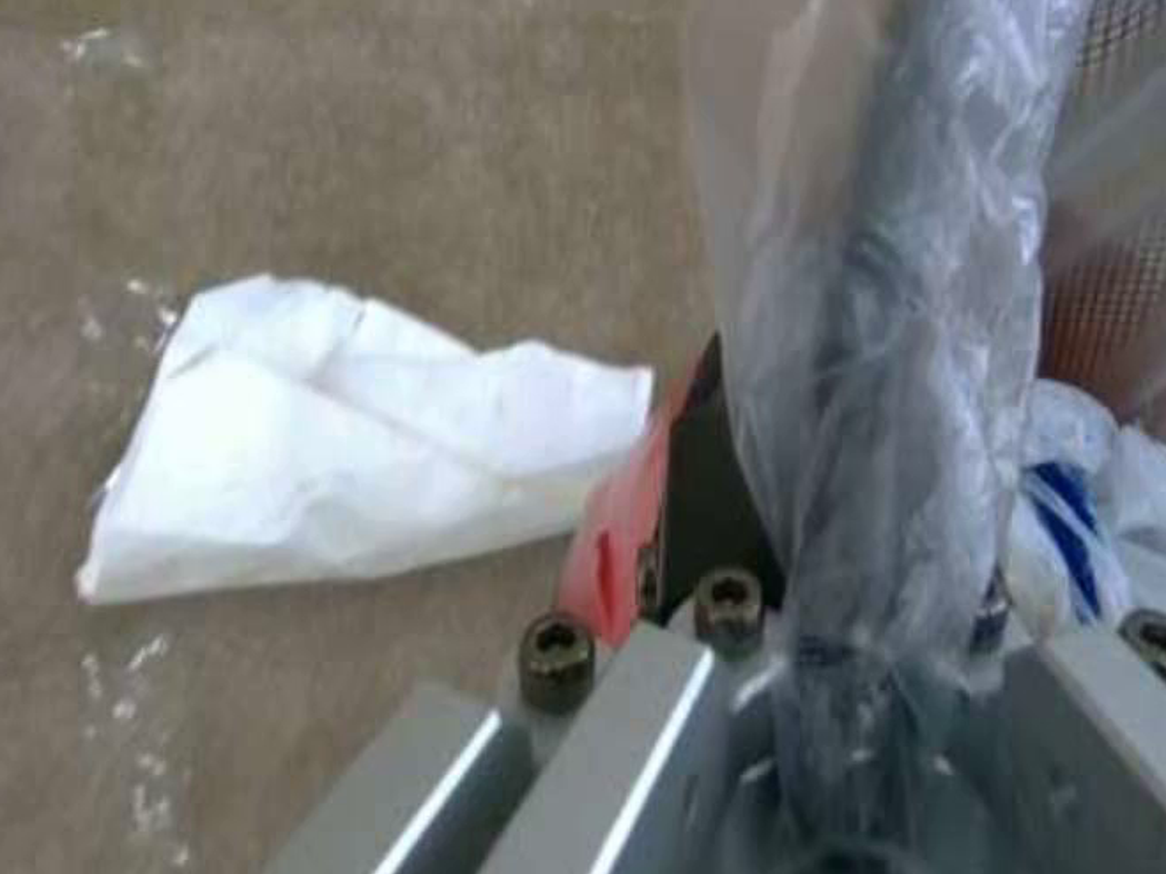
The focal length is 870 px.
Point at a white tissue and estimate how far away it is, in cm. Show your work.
Location: (322, 434)
Edge pixels: (129, 445), (650, 393)
Size in pixels = √((650 − 129)² + (445 − 393)²) = 524 px
Real size ≈ 24.5 cm
Distance = focal length × real size / size in pixels = 870 × 24.5 / 524 = 40.7 cm
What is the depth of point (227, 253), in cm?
46.5
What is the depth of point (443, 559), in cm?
45.4
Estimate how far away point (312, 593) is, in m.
0.442
